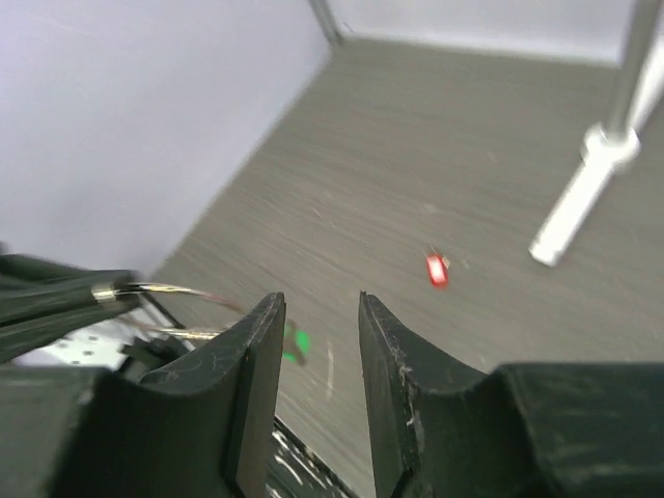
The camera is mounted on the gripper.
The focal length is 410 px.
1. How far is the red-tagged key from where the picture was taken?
56.3 cm
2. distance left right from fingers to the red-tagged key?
right 15.5 cm
